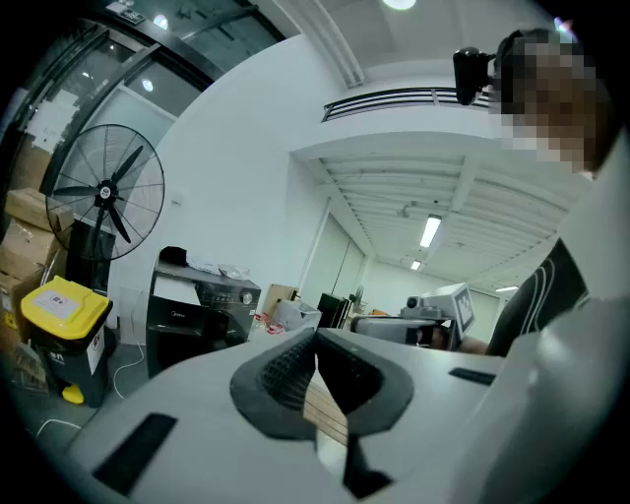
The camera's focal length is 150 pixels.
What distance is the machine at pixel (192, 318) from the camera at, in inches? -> The depth is 16.4 in.
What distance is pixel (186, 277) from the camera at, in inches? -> The depth is 21.7 in.
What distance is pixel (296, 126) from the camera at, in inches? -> The depth is 67.8 in.
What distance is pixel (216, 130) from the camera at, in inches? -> The depth is 39.7 in.
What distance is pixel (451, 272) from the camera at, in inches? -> The depth is 142.0 in.
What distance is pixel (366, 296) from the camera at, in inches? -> The depth is 189.4 in.
